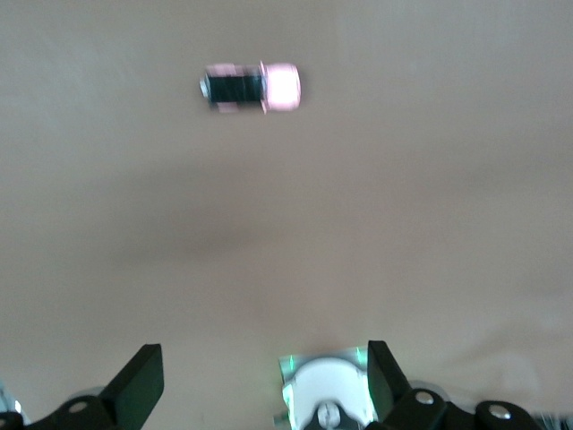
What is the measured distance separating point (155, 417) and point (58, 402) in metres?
0.20

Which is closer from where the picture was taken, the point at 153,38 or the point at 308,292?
the point at 153,38

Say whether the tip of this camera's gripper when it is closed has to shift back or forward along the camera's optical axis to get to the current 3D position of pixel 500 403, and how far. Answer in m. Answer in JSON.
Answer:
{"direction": "back", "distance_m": 0.066}

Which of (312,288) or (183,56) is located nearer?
(183,56)

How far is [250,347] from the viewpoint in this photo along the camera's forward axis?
0.67 meters

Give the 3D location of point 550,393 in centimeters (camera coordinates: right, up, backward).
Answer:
(55.2, -37.0, -73.0)

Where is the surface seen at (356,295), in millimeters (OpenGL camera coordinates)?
(121, -137, -621)

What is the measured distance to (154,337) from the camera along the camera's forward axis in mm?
661

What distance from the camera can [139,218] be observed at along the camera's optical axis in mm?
557

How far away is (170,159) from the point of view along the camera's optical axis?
0.52 m

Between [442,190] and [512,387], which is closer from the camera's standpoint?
[442,190]

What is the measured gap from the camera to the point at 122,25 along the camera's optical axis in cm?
44.7

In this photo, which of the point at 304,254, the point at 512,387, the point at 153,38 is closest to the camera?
the point at 153,38

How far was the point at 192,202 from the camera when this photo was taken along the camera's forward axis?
0.55 metres

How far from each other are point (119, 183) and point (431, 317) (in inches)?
23.23

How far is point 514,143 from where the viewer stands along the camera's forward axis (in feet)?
1.68

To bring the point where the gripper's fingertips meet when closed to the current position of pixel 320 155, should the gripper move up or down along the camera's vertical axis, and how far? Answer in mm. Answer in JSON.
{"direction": "up", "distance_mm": 157}

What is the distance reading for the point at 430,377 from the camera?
2.319 feet

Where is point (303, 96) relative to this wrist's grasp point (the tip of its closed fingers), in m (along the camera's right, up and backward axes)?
(0.029, 0.233, -0.318)

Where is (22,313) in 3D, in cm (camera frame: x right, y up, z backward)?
(-49.2, -17.6, -63.5)

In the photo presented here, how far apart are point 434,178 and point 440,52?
178 mm

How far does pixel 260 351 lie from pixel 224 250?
0.23 m

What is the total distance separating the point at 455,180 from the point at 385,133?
136 mm

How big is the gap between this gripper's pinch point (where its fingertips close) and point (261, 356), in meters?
0.56

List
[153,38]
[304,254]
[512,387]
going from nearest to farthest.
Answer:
[153,38]
[304,254]
[512,387]

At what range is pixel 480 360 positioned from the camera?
68.9 centimetres

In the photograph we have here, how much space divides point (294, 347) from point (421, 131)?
17.74 inches
